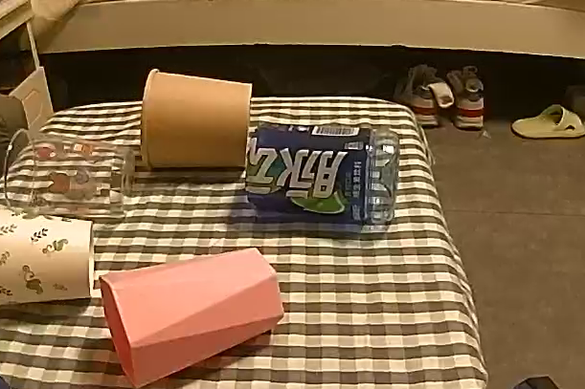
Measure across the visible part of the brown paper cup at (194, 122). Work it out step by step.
Actual size ≈ 7.7 cm
Opposite edges: (192, 167), (198, 76)
Size in pixels = √((198 - 192)² + (167 - 76)²) = 91 px
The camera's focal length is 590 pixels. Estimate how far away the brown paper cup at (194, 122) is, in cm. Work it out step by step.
Distance = focal length × actual size / size in pixels = 590 × 7.7 / 91 = 49.9 cm
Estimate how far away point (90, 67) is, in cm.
176.6
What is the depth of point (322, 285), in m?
0.40
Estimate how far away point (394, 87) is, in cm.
167.5
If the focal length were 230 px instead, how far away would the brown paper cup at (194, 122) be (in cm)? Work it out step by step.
Distance = focal length × actual size / size in pixels = 230 × 7.7 / 91 = 19.5 cm
